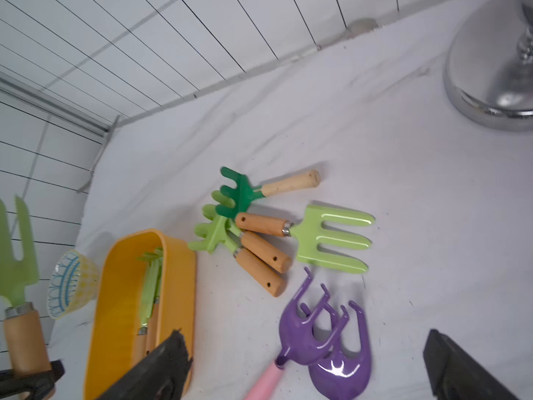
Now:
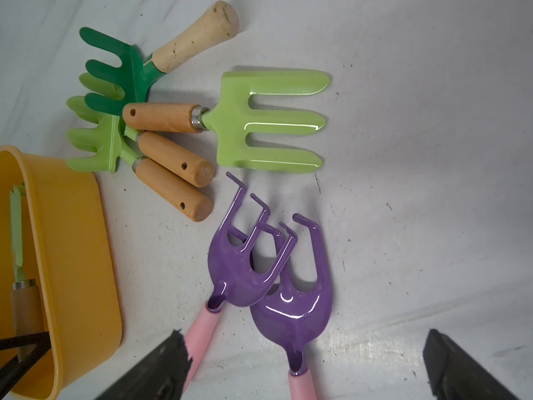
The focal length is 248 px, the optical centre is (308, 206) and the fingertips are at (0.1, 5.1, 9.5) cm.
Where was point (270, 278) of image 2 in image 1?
[327, 345]
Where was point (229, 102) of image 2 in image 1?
[309, 222]
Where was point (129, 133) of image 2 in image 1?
[233, 229]
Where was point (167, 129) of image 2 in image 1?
[263, 232]
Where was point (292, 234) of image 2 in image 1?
[346, 314]
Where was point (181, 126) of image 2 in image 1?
[274, 231]
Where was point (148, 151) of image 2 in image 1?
[248, 244]
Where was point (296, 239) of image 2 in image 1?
[348, 319]
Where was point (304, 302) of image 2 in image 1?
[350, 365]
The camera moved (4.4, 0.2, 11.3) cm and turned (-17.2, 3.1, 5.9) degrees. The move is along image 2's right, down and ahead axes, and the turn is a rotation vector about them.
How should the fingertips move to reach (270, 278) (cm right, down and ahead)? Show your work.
In image 1: (327, 345)
Lens distortion: small
With the camera's turn undone = (327, 345) rotated by (17.2, -3.1, -5.9) degrees = (321, 257)
Parallax in x = 321 - 270 = 51 px
Pixels from centre = 321 - 308 = 13 px
Depth = (focal length × move right - pixels from centre × move ahead) / parallax = (248 × 4.4 - 13 × 11.3) / 51 = (1091.2 - 146.9) / 51 = 944.3 / 51 = 18.5 cm
Right of the camera ≈ -2.8 cm
Down from the camera ≈ 5.0 cm
Offset = (right, down, depth) - fingertips = (-2.8, 5.0, 18.5) - (0.1, 5.1, 9.5) = (-2.9, -0.1, 9.0) cm
If I closed now, would that point be between the fingertips? no
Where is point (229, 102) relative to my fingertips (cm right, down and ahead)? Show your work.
In image 1: (309, 222)
Lens distortion: small
With the camera's turn undone = (309, 222) rotated by (17.2, -3.1, -5.9) degrees = (293, 147)
Parallax in x = 293 - 229 = 64 px
Pixels from centre = 293 - 308 = -15 px
Depth = (focal length × move right - pixels from centre × move ahead) / parallax = (248 × 4.4 - (-15) × 11.3) / 64 = (1091.2 - (-169.5)) / 64 = 1260.7 / 64 = 19.7 cm
Right of the camera ≈ -6.3 cm
Down from the camera ≈ -7.7 cm
Offset = (right, down, depth) - fingertips = (-6.3, -7.7, 19.7) - (0.1, 5.1, 9.5) = (-6.4, -12.8, 10.2) cm
If I closed now, would that point be between the fingertips? no
